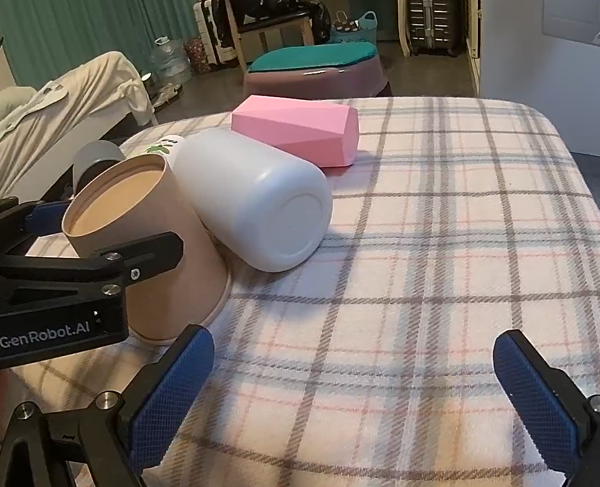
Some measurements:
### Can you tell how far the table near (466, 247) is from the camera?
18.8 centimeters

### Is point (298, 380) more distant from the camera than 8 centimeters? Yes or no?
Yes

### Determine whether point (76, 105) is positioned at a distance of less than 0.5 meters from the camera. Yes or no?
No

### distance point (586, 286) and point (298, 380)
17.0 centimeters

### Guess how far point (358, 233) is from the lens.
22.0 centimeters

